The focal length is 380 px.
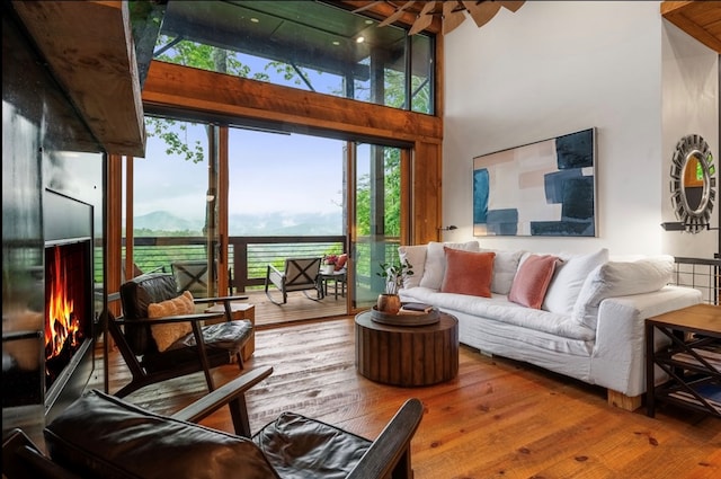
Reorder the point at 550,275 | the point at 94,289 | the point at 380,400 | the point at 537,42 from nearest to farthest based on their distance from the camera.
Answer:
the point at 94,289 → the point at 380,400 → the point at 550,275 → the point at 537,42

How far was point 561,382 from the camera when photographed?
104 inches

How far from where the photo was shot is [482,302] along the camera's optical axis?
3207mm

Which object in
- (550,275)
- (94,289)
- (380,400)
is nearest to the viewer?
(94,289)

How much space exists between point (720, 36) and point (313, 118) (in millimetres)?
4065

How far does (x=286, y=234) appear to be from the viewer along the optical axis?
735cm

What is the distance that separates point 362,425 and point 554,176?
3136mm

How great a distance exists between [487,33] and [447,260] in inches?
116

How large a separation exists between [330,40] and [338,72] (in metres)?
0.45

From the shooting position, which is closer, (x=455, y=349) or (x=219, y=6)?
(x=455, y=349)

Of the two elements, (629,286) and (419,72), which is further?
(419,72)

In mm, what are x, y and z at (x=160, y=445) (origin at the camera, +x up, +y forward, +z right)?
(-339, 618, -329)

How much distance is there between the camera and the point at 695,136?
3484 millimetres

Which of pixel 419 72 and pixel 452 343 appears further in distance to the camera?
pixel 419 72

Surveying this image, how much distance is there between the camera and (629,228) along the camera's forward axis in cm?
329

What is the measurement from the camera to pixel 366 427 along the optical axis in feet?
6.63

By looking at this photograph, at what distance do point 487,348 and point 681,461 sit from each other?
4.80 feet

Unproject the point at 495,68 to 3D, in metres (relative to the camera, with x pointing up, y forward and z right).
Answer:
(2.07, 4.55, 1.63)

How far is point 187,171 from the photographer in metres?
3.84

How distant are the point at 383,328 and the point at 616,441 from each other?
55.0 inches

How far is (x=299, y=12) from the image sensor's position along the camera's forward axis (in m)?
4.54

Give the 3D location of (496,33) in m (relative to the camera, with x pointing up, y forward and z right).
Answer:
(2.48, 4.52, 1.63)

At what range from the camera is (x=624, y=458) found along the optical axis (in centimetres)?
173
